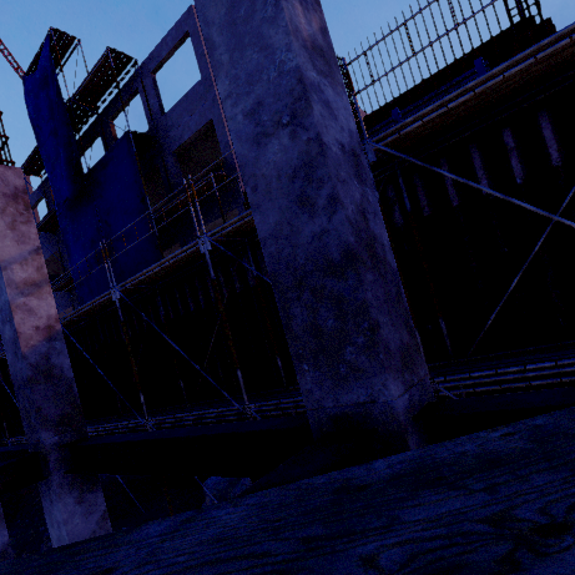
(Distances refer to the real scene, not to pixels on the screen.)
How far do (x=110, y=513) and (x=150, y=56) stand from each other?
1962 cm

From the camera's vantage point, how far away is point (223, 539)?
129cm

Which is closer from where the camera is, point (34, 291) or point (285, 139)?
point (285, 139)

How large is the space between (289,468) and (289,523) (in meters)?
0.64

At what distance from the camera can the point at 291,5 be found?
258cm

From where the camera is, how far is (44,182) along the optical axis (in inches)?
1051

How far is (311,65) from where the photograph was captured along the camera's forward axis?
2.57 metres

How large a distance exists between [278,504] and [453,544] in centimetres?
69

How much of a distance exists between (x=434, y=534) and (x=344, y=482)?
0.53m

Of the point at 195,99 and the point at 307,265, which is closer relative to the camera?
the point at 307,265

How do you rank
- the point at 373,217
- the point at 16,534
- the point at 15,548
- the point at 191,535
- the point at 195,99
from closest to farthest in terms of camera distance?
the point at 191,535 → the point at 373,217 → the point at 15,548 → the point at 16,534 → the point at 195,99

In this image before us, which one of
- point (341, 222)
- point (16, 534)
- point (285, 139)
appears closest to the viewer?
point (341, 222)

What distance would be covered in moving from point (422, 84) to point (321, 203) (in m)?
12.2

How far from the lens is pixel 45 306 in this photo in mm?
5578

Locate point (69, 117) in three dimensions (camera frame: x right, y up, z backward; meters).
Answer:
(-11.24, 8.58, -20.57)

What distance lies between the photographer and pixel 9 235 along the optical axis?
18.1 ft

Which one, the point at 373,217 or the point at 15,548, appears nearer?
the point at 373,217

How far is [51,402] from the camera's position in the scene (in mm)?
5224

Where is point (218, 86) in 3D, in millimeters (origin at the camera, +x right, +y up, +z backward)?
(-475, 1329, -2795)

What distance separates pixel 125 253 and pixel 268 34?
18.1 meters

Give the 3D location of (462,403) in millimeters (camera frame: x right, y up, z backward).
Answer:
(1006, -686, -2351)

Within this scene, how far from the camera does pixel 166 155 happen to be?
19387mm

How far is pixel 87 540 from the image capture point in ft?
5.08
